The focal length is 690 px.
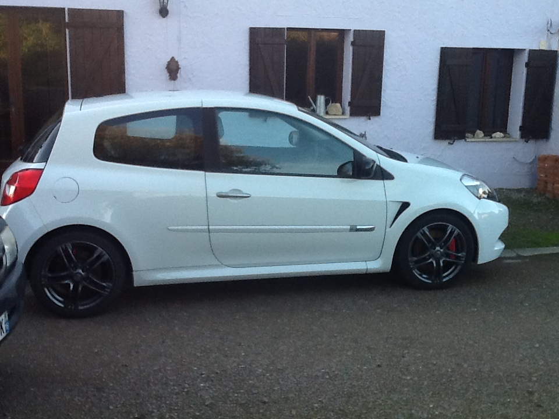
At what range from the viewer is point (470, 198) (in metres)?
5.59

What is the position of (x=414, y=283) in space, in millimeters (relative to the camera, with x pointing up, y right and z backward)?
(-602, 1103, -5621)

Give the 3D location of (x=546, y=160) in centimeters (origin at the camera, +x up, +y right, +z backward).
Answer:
(72, 393, -1011)

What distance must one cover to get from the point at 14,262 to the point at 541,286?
4.25m

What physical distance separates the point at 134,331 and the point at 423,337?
199cm

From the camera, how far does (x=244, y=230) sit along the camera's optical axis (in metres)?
5.12

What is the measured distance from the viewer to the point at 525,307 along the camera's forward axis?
5.33 m

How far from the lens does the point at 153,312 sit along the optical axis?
5.16 metres

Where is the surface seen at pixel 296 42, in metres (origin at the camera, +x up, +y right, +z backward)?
(2.37, 0.24, -9.71)

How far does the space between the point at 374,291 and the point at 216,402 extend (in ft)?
7.43

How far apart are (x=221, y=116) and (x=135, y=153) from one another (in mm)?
694

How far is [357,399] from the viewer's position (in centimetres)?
380

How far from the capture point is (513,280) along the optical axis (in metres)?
6.03

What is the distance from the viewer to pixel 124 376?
4066 mm

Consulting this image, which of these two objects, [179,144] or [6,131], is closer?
[179,144]

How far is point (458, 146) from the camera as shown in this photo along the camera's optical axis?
1038cm

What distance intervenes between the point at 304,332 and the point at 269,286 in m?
1.11

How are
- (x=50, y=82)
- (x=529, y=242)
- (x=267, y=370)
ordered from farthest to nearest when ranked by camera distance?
(x=50, y=82) > (x=529, y=242) > (x=267, y=370)

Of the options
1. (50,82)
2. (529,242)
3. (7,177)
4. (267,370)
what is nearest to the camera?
(267,370)

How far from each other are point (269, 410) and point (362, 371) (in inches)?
29.2

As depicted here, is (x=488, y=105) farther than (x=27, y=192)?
Yes

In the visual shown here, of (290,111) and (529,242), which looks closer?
(290,111)

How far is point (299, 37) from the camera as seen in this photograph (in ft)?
31.9
